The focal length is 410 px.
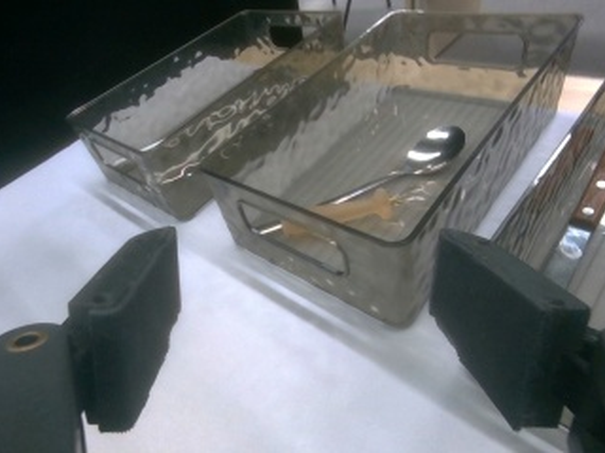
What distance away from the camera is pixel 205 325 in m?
0.272

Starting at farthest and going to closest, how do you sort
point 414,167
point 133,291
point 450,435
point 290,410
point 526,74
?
point 526,74, point 414,167, point 290,410, point 450,435, point 133,291

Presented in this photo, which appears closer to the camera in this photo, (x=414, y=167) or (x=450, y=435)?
(x=450, y=435)

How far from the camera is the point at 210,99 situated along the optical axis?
1.666ft

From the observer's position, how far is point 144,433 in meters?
0.226

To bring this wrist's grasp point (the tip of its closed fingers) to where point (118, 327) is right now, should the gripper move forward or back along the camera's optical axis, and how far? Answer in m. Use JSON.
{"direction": "back", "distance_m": 0.053}

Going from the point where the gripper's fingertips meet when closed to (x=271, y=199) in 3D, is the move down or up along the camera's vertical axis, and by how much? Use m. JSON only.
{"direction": "up", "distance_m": 0.022}

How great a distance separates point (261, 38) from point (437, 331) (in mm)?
425

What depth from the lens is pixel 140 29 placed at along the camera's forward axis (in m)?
0.570

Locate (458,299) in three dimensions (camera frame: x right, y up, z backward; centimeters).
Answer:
(3.2, -1.5, -8.9)

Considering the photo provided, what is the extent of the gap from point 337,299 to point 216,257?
10.3cm

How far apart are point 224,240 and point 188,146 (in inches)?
3.22

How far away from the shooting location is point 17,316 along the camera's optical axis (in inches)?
12.16

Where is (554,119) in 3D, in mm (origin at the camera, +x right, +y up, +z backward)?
(207, 88, -356)

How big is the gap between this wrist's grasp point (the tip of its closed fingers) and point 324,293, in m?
0.165

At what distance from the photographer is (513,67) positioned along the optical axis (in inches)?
14.36

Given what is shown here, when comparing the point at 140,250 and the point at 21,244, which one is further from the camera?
the point at 21,244

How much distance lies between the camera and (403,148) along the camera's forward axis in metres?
0.365

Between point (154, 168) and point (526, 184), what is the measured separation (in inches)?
10.92

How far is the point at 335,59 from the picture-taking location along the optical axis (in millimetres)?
350

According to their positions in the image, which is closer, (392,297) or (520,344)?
(520,344)

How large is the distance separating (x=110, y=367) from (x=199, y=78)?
1.568ft

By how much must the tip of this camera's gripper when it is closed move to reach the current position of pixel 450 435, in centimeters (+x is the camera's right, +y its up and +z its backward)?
(7.1, -9.3, -8.9)

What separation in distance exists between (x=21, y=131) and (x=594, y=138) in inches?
24.32

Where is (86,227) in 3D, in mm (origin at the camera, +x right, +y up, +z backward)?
(-206, -1, -375)

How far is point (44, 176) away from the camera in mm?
460

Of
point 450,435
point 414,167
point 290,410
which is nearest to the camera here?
point 450,435
